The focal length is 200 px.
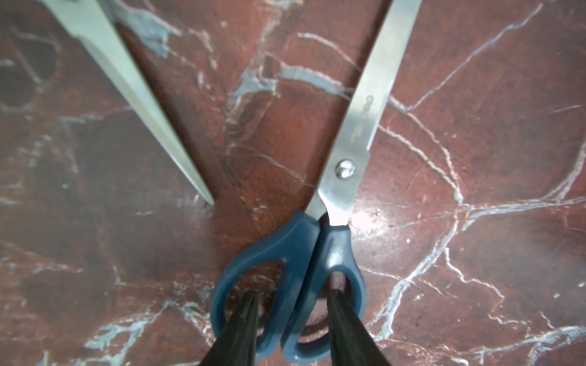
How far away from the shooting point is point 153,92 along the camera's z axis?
64 mm

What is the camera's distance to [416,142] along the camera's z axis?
0.08 m

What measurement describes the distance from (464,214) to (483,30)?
6.8cm

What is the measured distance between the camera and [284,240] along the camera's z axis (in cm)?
7.9

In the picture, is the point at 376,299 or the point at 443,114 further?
the point at 376,299

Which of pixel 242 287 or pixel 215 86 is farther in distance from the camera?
pixel 242 287

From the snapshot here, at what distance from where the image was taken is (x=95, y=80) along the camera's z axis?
0.06m

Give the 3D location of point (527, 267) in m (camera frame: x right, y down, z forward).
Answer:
(0.126, 0.043, 0.110)

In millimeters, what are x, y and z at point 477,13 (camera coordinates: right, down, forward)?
(60, -51, 67)

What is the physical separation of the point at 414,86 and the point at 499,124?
4.0 centimetres

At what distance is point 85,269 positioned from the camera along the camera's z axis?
0.266 ft

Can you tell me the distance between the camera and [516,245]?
103 mm

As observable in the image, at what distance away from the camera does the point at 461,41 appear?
6.9 cm

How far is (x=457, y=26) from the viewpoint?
67mm

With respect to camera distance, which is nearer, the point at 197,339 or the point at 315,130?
the point at 315,130

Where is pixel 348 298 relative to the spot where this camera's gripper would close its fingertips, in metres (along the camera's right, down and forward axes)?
(0.027, 0.002, 0.004)

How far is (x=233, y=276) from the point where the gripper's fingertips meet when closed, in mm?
31

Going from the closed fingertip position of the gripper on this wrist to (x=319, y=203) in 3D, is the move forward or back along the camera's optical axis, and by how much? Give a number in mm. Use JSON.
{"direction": "back", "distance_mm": 18}

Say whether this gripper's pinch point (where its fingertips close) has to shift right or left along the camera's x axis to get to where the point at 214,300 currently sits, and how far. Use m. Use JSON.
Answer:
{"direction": "left", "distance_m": 0.033}

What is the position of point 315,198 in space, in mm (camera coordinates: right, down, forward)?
(8, 6, 77)

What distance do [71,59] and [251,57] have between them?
5.1 centimetres

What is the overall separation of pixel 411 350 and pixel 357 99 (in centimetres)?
14.1

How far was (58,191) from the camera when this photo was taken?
2.77 inches

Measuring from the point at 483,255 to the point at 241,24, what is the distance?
143 mm
